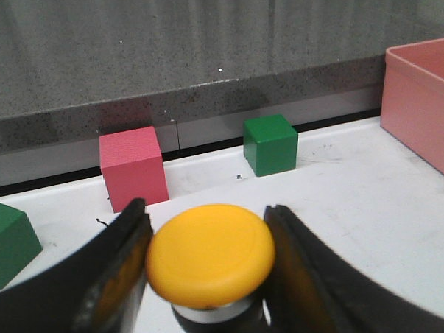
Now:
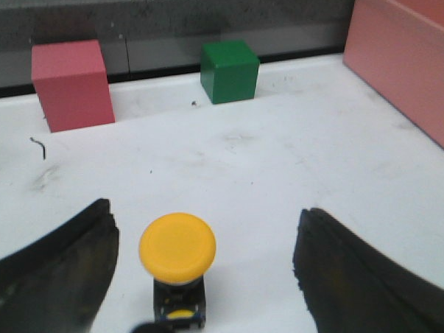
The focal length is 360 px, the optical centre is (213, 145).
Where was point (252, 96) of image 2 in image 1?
[294, 167]
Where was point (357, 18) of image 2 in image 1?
[390, 87]
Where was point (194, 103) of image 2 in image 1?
[239, 176]
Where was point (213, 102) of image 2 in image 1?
[257, 175]
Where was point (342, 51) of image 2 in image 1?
[379, 115]
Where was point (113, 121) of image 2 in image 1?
[167, 198]
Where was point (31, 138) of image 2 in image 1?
[97, 219]
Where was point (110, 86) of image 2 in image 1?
[162, 163]
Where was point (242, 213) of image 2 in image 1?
hidden
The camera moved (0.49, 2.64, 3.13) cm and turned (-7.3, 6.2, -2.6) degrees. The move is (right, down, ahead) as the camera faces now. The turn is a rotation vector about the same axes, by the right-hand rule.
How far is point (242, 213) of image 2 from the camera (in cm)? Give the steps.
Same point in image 1: hidden, so can't triangulate
Depth ≈ 28.1 cm
